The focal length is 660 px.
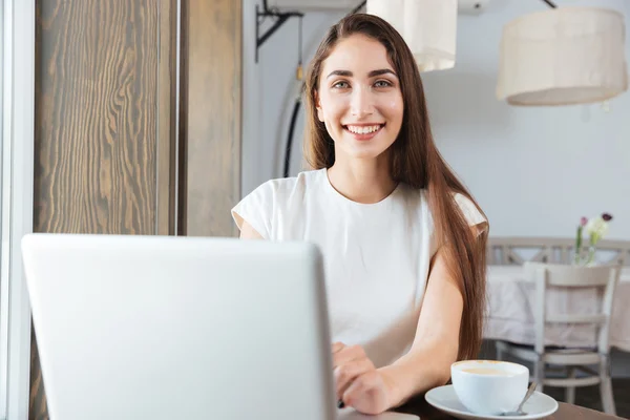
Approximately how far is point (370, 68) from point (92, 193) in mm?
624

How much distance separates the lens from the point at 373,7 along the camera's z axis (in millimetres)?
2354

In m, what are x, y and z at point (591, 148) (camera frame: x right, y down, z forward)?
(1.86, -0.41, 4.43)

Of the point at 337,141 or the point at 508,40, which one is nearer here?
the point at 337,141

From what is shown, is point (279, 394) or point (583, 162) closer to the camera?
point (279, 394)

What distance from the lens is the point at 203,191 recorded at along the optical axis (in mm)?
2037

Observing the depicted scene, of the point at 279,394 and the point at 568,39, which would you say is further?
the point at 568,39

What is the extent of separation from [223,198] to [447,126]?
99.8 inches

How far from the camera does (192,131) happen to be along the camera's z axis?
73.7 inches

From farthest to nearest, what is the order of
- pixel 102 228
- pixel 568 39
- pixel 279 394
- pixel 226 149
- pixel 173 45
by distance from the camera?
1. pixel 568 39
2. pixel 226 149
3. pixel 173 45
4. pixel 102 228
5. pixel 279 394

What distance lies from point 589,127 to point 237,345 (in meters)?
4.43

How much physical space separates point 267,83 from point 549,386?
8.61 ft

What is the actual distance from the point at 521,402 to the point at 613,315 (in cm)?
269

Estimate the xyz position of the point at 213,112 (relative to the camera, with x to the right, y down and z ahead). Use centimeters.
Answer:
(-35, -33, 225)

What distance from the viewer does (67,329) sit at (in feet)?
1.83

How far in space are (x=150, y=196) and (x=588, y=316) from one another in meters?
2.17

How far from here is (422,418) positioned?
73cm

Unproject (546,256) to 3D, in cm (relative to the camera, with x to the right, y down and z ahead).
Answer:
(155, 31, 441)

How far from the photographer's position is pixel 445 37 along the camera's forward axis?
2.39 m

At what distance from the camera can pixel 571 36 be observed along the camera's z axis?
2.90 meters

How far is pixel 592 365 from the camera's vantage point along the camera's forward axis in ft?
11.7

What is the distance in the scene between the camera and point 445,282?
1.07 meters

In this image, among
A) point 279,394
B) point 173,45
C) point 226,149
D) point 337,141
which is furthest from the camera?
point 226,149
